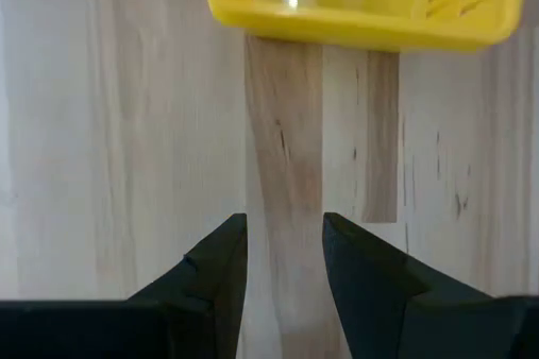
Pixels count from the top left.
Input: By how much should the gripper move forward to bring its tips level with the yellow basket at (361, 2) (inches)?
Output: 4.4 in
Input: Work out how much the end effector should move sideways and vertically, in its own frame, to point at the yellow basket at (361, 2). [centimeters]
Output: 4.7 cm right, 7.8 cm up
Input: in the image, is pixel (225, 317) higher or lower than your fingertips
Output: lower
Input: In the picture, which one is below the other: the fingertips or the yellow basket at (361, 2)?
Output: the fingertips
